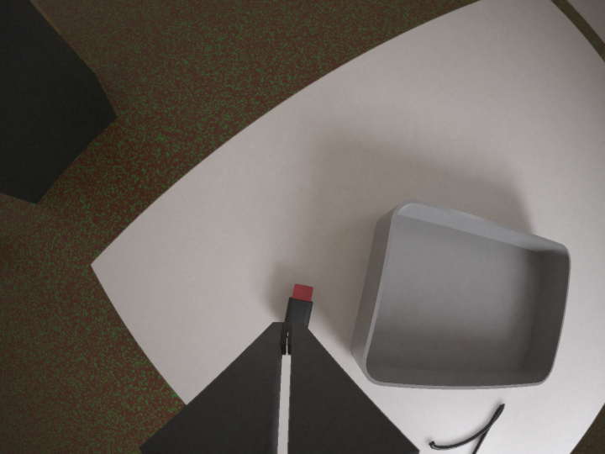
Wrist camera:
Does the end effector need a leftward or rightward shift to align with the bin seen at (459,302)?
Right
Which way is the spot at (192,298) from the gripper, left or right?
Left
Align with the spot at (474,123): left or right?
Right
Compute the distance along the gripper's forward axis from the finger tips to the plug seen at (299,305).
4.0 inches
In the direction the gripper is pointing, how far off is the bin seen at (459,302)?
4.4 inches
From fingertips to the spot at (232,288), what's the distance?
5.4 inches
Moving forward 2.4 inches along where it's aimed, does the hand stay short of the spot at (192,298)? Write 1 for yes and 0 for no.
1
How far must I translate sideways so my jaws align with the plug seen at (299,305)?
Right 0.3 inches
